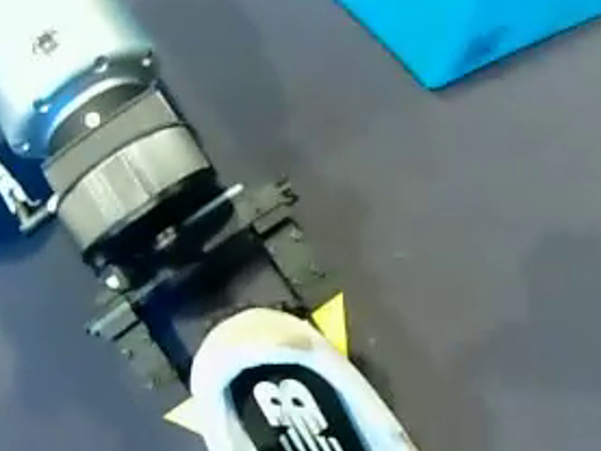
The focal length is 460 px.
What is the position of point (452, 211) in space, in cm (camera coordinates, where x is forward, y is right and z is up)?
(31.0, 10.6, 1.3)

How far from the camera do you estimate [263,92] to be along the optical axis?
1.127ft

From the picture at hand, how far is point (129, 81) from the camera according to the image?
0.710 feet

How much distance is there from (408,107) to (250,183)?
0.433 feet

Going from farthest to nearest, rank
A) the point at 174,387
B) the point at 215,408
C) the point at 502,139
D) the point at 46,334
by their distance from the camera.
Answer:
the point at 502,139 > the point at 46,334 > the point at 174,387 > the point at 215,408

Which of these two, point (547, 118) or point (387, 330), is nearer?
point (387, 330)

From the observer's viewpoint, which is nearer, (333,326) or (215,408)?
(215,408)

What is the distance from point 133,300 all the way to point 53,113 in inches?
4.23

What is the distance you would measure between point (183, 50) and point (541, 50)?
309 mm

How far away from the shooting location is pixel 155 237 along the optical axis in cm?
18.1

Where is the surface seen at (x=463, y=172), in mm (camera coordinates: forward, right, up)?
(319, 117, 43)

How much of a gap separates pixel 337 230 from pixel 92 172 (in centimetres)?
18.2

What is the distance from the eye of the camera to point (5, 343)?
29.3 centimetres

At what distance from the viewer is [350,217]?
311mm

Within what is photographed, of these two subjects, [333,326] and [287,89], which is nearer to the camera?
[333,326]

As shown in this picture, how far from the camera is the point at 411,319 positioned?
0.947 ft

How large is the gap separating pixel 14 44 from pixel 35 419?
0.255 metres

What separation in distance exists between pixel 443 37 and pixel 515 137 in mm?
100

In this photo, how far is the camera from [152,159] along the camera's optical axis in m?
0.165

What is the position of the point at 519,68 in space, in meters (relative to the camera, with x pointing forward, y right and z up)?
(0.350, 0.183, 0.146)

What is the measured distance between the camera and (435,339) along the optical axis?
0.932 ft

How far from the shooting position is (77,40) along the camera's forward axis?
0.194 meters

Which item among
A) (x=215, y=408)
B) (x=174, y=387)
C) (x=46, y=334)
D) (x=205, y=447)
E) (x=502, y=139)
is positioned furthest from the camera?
(x=502, y=139)
